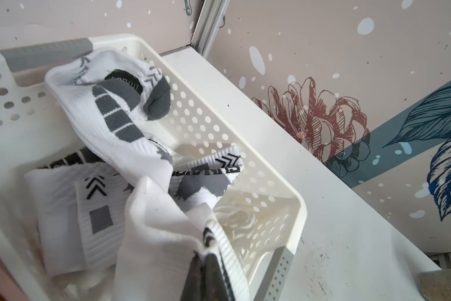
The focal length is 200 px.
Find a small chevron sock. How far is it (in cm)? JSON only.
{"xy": [201, 180], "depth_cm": 20.4}
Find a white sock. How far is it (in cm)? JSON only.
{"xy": [50, 182], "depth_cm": 16.2}
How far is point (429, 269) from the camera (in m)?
0.364
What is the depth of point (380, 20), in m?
0.324
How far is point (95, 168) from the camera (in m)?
0.180
